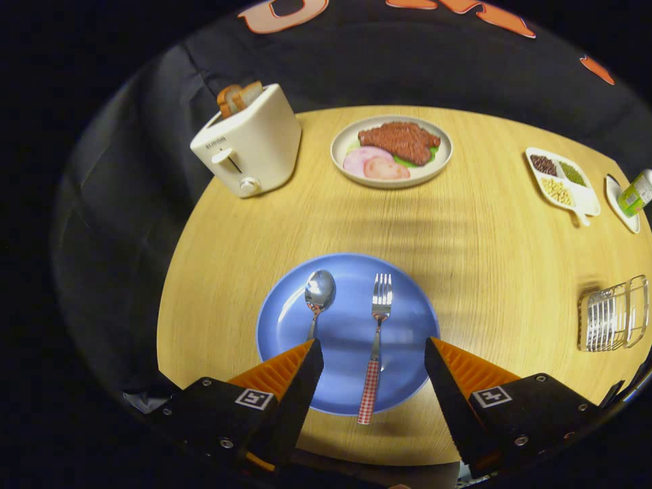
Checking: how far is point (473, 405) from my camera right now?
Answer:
0.049 meters
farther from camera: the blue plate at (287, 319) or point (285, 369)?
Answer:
the blue plate at (287, 319)
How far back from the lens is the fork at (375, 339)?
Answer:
0.217 meters
